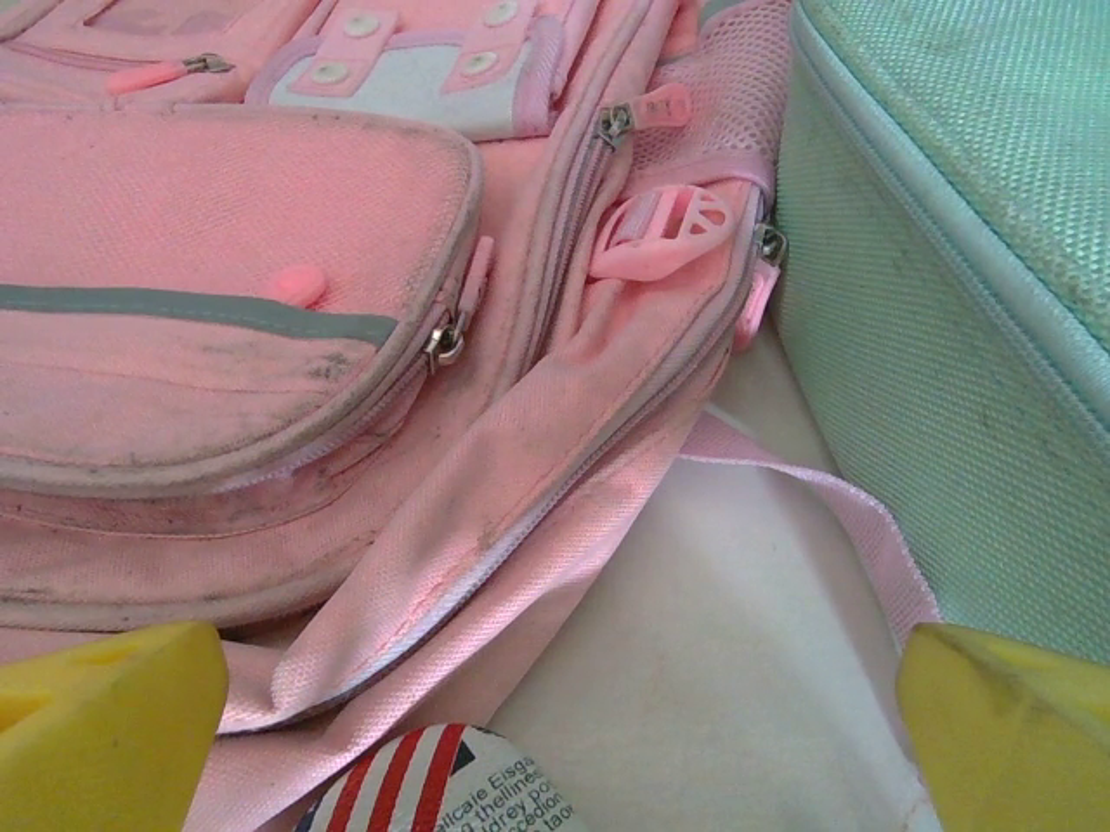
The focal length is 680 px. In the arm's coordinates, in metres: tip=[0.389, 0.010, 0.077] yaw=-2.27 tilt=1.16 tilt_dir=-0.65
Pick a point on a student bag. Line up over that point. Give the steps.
Student bag: at (228, 399)
Going straight down, the gripper lands at: (593, 766)
Error right in the image ~ -0.075 m
Error up in the image ~ 0.063 m
Image right, in the arm's axes = (cos(yaw), sin(yaw)) = (cos(-2.27), sin(-2.27)) = (-0.644, -0.765)
Image up, in the arm's axes = (-sin(yaw), cos(yaw)) = (0.765, -0.644)
Move = error right * image right + error up * image up = -0.075 * (-0.644, -0.765) + 0.063 * (0.765, -0.644) = (0.096, 0.017) m
Target = tip + move = (0.389, 0.010) + (0.096, 0.017) = (0.485, 0.027) m
Distance to move = sqrt(0.096**2 + 0.017**2) = 0.097 m
Lined up before the move (within 0.02 m)? 0.097 >= 0.02, so no
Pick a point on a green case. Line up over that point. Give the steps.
Green case: at (972, 260)
Going straight down, the gripper lands at: (593, 766)
Error right in the image ~ 0.069 m
Error up in the image ~ 0.056 m
Image right, in the arm's axes = (cos(yaw), sin(yaw)) = (cos(-2.27), sin(-2.27)) = (-0.644, -0.765)
Image up, in the arm's axes = (-sin(yaw), cos(yaw)) = (0.765, -0.644)
Move = error right * image right + error up * image up = 0.069 * (-0.644, -0.765) + 0.056 * (0.765, -0.644) = (-0.002, -0.089) m
Target = tip + move = (0.389, 0.010) + (-0.002, -0.089) = (0.387, -0.079) m
Distance to move = sqrt((-0.002)**2 + (-0.089)**2) = 0.089 m
Lined up before the move (within 0.02 m)? 0.089 >= 0.02, so no
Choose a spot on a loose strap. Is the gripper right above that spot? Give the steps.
Loose strap: at (871, 531)
Going straight down, the gripper lands at: (593, 766)
Error right in the image ~ 0.067 m
Error up in the image ~ 0.046 m
Image right, in the arm's axes = (cos(yaw), sin(yaw)) = (cos(-2.27), sin(-2.27)) = (-0.644, -0.765)
Image up, in the arm's axes = (-sin(yaw), cos(yaw)) = (0.765, -0.644)
Move = error right * image right + error up * image up = 0.067 * (-0.644, -0.765) + 0.046 * (0.765, -0.644) = (-0.008, -0.081) m
Target = tip + move = (0.389, 0.010) + (-0.008, -0.081) = (0.381, -0.071) m
Distance to move = sqrt((-0.008)**2 + (-0.081)**2) = 0.081 m
Lined up (within 0.02 m)? 0.081 >= 0.02, so no
